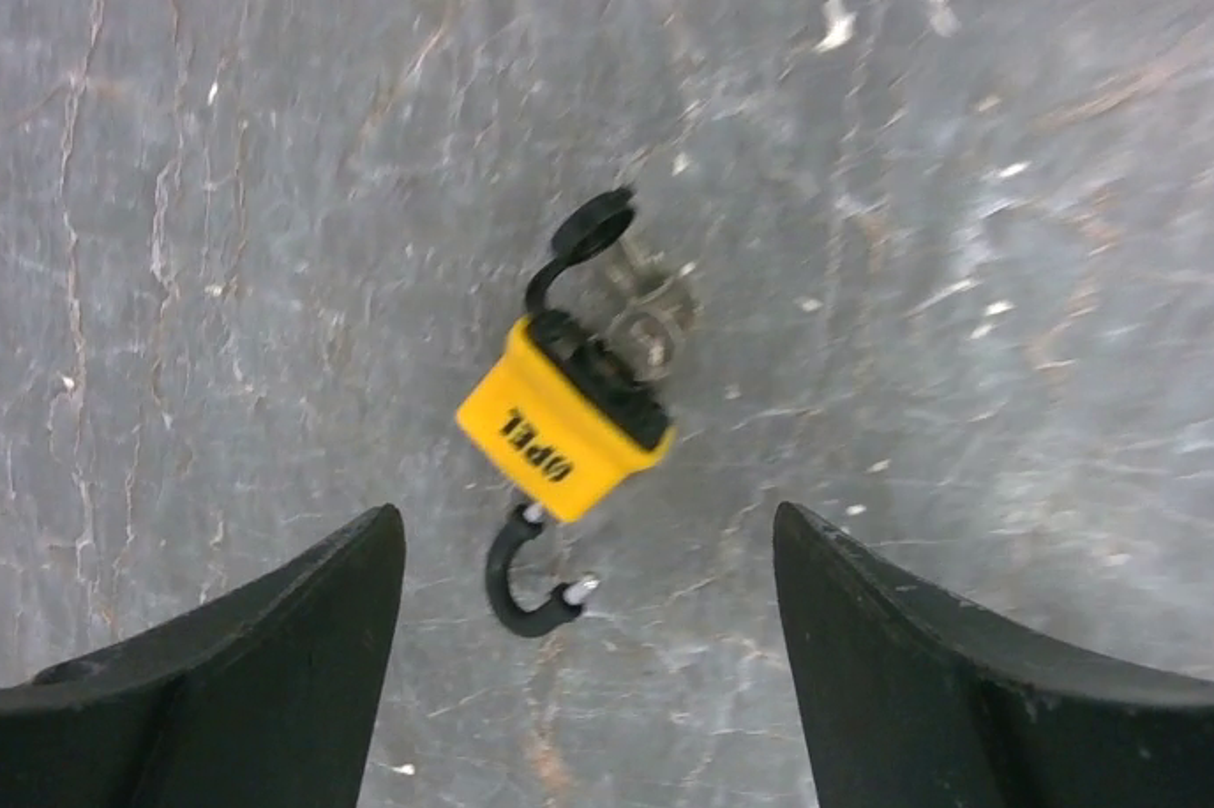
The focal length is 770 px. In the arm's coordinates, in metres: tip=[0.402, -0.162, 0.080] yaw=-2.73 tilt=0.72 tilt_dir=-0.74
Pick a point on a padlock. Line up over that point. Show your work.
Padlock: pixel (565, 422)
Going straight down, the gripper lands at: (648, 459)
Error right in the picture ~ -0.020 m
Error up in the picture ~ 0.009 m
Picture right, in the arm's axes = (cos(yaw), sin(yaw)) = (cos(-2.73), sin(-2.73)) = (-0.916, -0.400)
Picture up, in the arm's axes = (-sin(yaw), cos(yaw)) = (0.400, -0.916)
Move = error right * picture right + error up * picture up = -0.020 * (-0.916, -0.400) + 0.009 * (0.400, -0.916) = (0.022, 0.000) m
Goal = tip + move = (0.402, -0.162) + (0.022, 0.000) = (0.424, -0.162) m
Length of the move = sqrt(0.022**2 + 0.000**2) = 0.022 m
Lined up already (within 0.02 m)? 0.022 >= 0.02, so no
